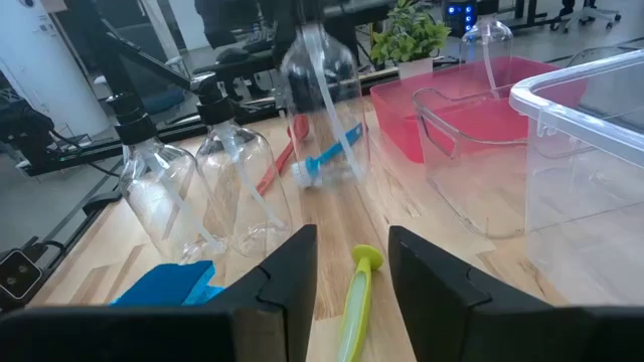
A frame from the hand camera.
Where does the bottle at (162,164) lie, in mm, relative to the point between the gripper's closed fingertips? Use camera axes x right, y down, z forward.
Answer:
[-154, -35, 188]
